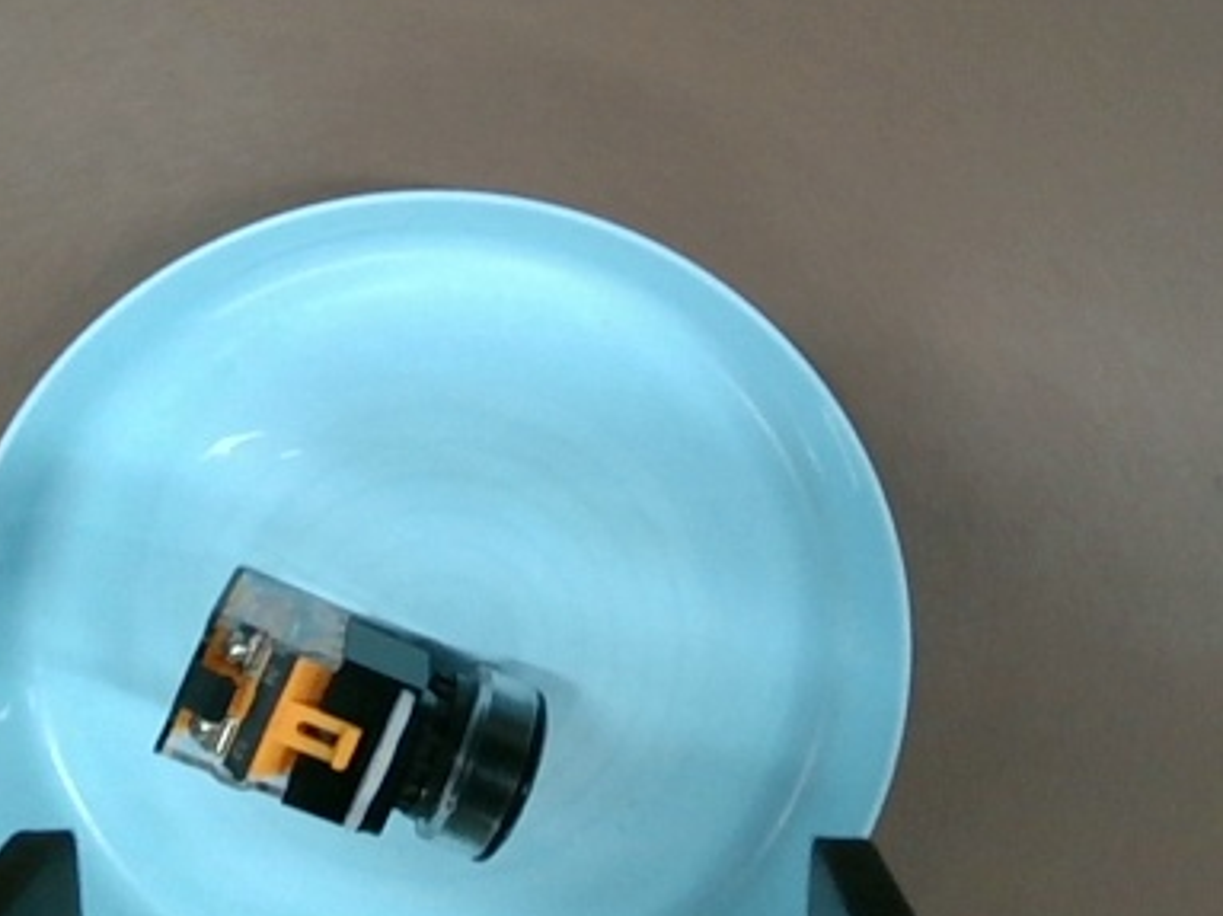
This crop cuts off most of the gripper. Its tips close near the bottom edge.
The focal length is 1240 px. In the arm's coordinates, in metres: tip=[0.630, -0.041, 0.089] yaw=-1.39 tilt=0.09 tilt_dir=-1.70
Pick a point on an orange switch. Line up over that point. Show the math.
Orange switch: at (349, 742)
Spot straight below the gripper: (436, 739)
Offset right in the picture: about -0.015 m
Offset up in the picture: about 0.001 m
Picture right, in the arm's axes = (cos(yaw), sin(yaw)) = (cos(-1.39), sin(-1.39)) = (0.180, -0.984)
Picture up, in the arm's axes = (-sin(yaw), cos(yaw)) = (0.984, 0.180)
Move = offset right * picture right + offset up * picture up = -0.015 * (0.180, -0.984) + 0.001 * (0.984, 0.180) = (-0.002, 0.015) m
Goal = tip + move = (0.630, -0.041) + (-0.002, 0.015) = (0.628, -0.026) m
Distance to move = sqrt((-0.002)^2 + 0.015^2) = 0.015 m
Lined up to begin with (within 0.02 m)? 0.015 < 0.02, so yes
